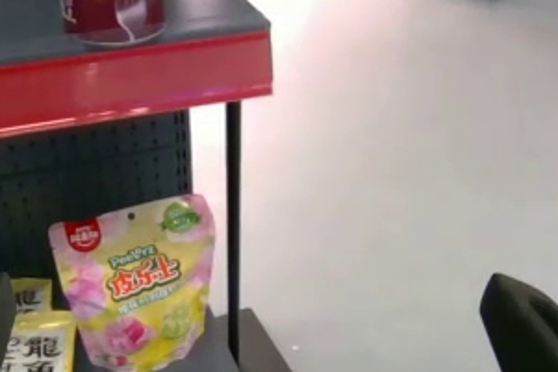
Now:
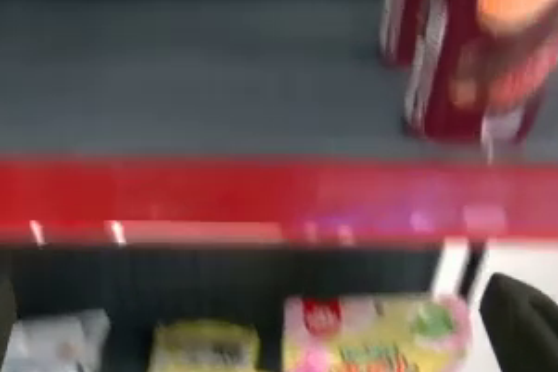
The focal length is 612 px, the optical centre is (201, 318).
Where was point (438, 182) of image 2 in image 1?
[97, 66]
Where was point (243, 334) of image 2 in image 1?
[38, 282]
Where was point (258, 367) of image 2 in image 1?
[53, 305]
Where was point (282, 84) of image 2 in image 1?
out of view
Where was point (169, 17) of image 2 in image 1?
out of view
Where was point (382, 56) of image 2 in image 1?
out of view
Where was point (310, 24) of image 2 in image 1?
out of view
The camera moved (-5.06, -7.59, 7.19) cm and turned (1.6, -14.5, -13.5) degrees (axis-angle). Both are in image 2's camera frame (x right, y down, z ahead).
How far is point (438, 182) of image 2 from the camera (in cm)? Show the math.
In image 1: (97, 66)
Lens distortion: small
Corrected for the turn = (97, 66) rotated by (-1.6, 14.5, 13.5) degrees = (311, 86)
Parallax in x = 311 - 438 = -127 px
Pixels from centre = 311 - 201 = 110 px
Depth = (focal length · move right - pixels from centre · move ahead) / parallax = (612 · (-5.06) - 110 · 7.19) / (-127) = (-3096.72 - 790.9) / (-127) = -3887.62 / (-127) = 30.6 cm
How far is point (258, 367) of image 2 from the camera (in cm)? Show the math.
In image 1: (53, 305)
Lens distortion: small
Corrected for the turn = (53, 305) rotated by (-1.6, 14.5, 13.5) degrees = (214, 307)
Parallax in y = 307 - 367 = -60 px
Pixels from centre = 307 - 318 = -11 px
Depth = (focal length · move down - pixels from centre · move ahead) / parallax = (612 · (-7.59) - (-11) · 7.19) / (-60) = (-4645.08 - (-79.09)) / (-60) = -4565.99 / (-60) = 76.1 cm
